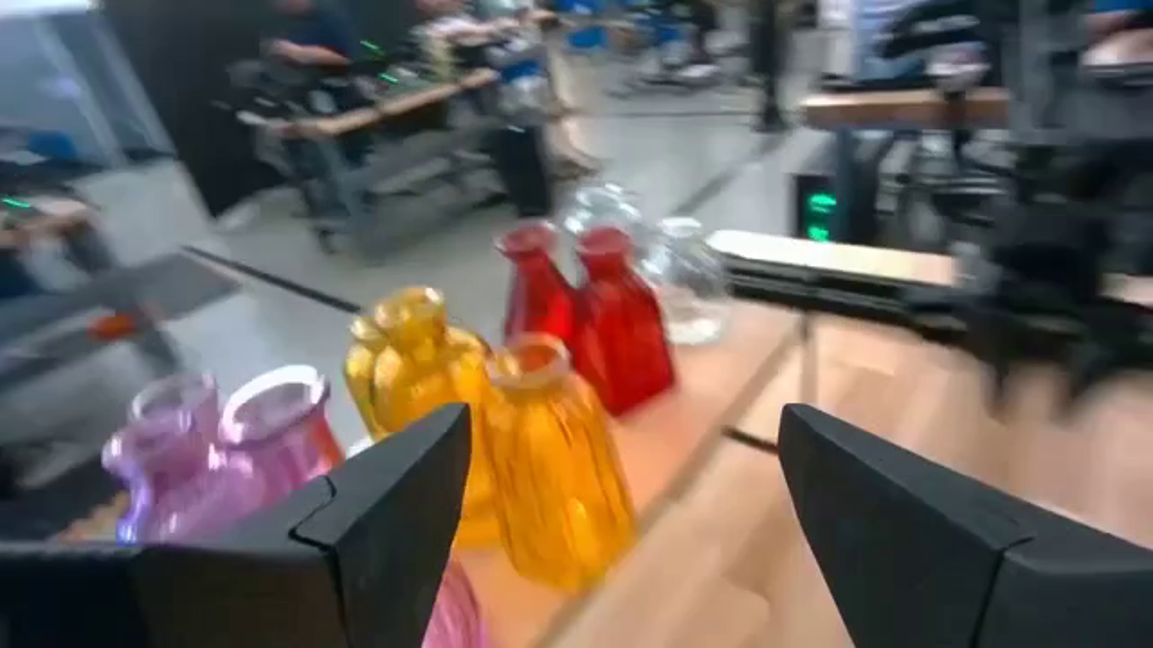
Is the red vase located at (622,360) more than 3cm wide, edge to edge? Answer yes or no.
yes

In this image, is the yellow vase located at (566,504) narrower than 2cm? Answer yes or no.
no

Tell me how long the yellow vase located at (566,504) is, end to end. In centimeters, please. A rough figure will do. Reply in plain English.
Lengthwise, the yellow vase located at (566,504) comes in at around 12cm.

